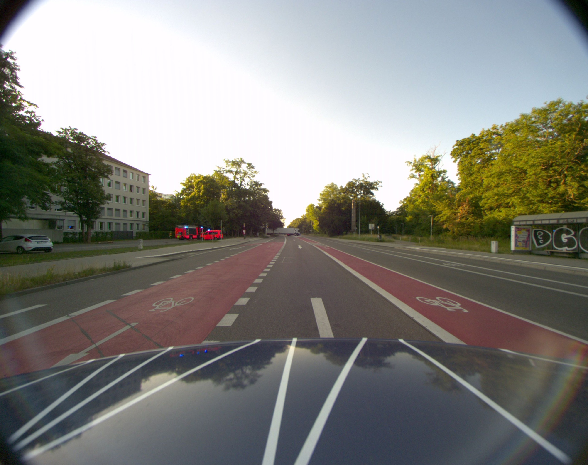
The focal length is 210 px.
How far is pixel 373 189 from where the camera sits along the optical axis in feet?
230

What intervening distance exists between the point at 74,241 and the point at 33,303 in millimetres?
37784

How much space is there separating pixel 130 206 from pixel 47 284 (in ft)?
185

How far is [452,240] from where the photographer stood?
25.5 metres

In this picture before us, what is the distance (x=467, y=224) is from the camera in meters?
29.2

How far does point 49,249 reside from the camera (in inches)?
634

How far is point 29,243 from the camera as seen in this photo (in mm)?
15176

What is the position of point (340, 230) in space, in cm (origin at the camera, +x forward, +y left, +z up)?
(7619, -1659, 171)

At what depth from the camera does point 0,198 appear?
1330 centimetres

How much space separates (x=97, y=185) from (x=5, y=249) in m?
19.5

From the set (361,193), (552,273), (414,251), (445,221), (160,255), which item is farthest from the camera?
(361,193)

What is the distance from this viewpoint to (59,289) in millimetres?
6561

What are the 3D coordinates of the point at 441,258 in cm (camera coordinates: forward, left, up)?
(1393, -989, -163)

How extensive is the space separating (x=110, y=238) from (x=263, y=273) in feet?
141

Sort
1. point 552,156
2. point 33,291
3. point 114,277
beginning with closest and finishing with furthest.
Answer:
1. point 33,291
2. point 114,277
3. point 552,156

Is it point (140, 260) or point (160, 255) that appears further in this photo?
point (160, 255)

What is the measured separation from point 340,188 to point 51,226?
6873 cm

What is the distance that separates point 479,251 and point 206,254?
23.5m

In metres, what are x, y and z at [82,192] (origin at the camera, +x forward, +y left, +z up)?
(29.46, 30.34, 6.03)

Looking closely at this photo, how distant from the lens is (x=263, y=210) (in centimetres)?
5661

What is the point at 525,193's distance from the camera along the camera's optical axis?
2464 centimetres

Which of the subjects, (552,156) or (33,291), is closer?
(33,291)

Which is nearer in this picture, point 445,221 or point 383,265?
point 383,265
